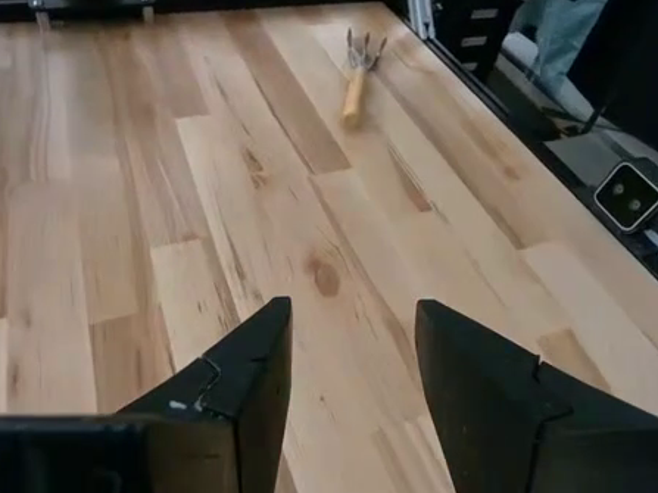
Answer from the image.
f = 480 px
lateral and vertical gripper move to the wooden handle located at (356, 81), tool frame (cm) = 2.7 to the right / 4.7 up
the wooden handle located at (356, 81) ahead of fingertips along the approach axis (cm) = 41.5
